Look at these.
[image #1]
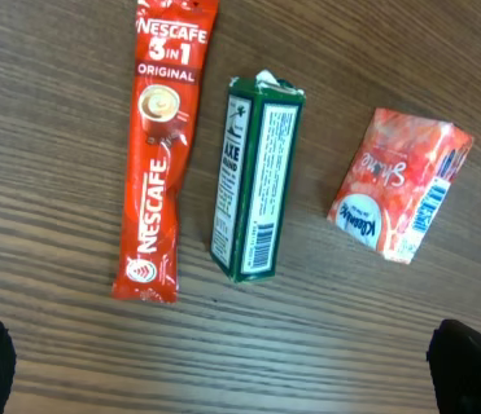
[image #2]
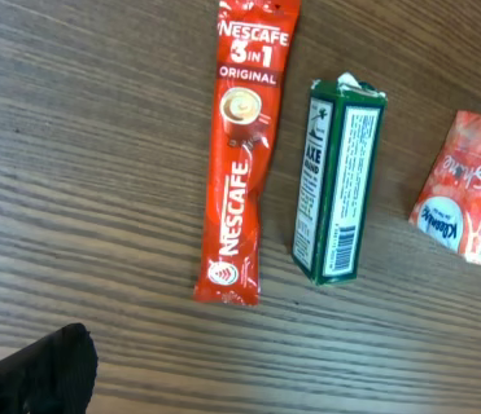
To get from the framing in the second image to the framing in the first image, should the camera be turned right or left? Right.
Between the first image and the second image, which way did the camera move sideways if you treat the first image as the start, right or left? Left.
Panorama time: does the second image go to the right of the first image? No.
